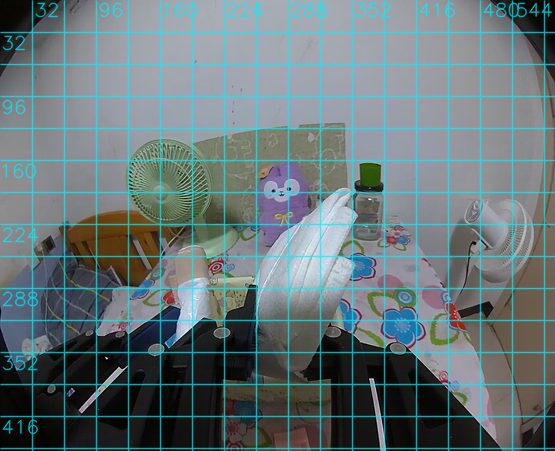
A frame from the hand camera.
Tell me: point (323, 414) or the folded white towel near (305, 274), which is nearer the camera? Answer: the folded white towel near (305, 274)
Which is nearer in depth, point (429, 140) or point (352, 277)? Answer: point (352, 277)
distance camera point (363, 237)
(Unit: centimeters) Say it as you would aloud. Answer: fifty centimetres
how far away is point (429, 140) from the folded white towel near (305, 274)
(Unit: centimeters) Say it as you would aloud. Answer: sixty-seven centimetres
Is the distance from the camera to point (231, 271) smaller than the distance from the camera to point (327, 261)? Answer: no
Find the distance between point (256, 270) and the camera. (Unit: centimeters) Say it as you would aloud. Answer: forty-seven centimetres
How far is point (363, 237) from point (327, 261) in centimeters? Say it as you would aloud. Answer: forty-eight centimetres
